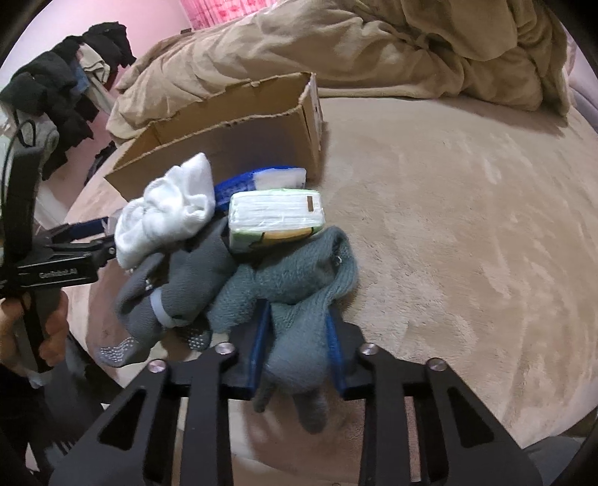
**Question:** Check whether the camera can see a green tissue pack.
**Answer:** Yes

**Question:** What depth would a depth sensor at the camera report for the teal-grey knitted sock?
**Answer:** 114 mm

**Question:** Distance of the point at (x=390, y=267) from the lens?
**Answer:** 140 mm

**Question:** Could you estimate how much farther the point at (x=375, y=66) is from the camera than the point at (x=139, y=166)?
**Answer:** 68 mm

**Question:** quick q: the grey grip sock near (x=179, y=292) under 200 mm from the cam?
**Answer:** Yes

